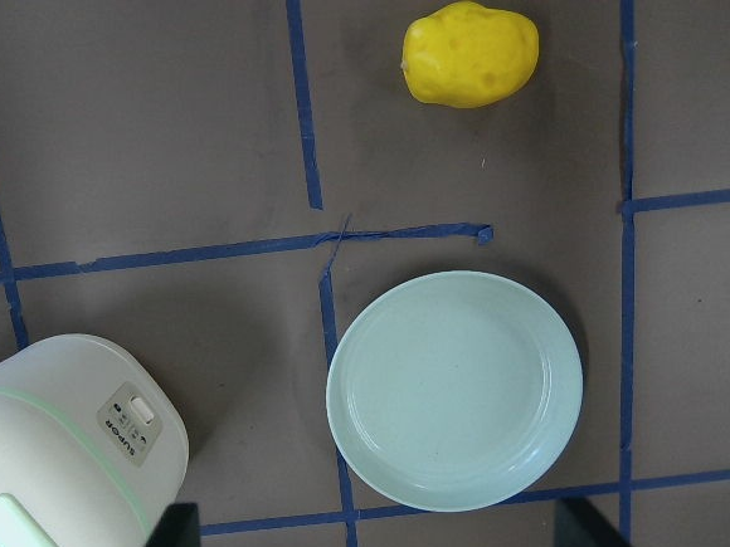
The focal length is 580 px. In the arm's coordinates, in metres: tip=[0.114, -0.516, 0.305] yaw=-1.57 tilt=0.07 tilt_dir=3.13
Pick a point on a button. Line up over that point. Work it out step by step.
Button: pixel (141, 408)
Spot straight below the gripper: (346, 313)
Error right in the picture ≈ -0.143 m
Error up in the picture ≈ -0.051 m
Picture right, in the arm's axes = (cos(yaw), sin(yaw)) = (cos(-1.57), sin(-1.57)) = (0.001, -1.000)
Picture up, in the arm's axes = (-sin(yaw), cos(yaw)) = (1.000, 0.001)
Move = error right × picture right + error up × picture up = -0.143 × (0.001, -1.000) + (-0.051) × (1.000, 0.001) = (-0.051, 0.143) m
Goal = tip + move = (0.114, -0.516) + (-0.051, 0.143) = (0.063, -0.373) m
Distance to move = √((-0.051)² + 0.143²) = 0.152 m
Lined up before the move (within 0.02 m)? 0.152 ≥ 0.02, so no
